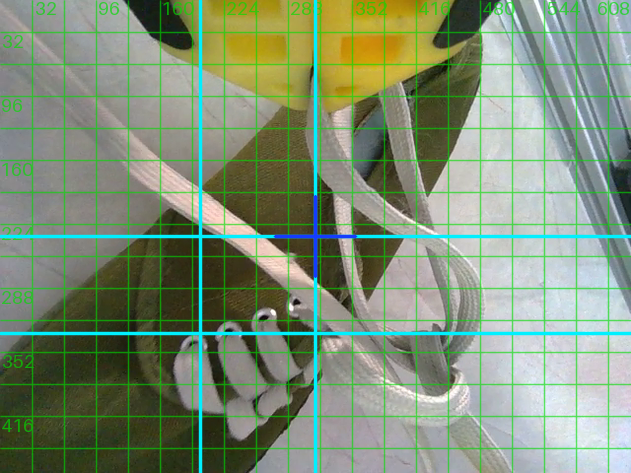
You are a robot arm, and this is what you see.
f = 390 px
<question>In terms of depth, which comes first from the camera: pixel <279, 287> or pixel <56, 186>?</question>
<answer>Pixel <279, 287>.</answer>
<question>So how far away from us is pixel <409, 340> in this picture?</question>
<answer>4.3 inches.</answer>
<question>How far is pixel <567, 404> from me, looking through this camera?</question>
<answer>12.6 inches.</answer>
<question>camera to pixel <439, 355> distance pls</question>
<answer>4.0 inches.</answer>
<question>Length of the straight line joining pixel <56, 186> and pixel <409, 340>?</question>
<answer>5.3 inches.</answer>
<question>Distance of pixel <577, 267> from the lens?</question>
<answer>11.9 inches.</answer>
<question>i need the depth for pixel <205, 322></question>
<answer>4.8 inches.</answer>
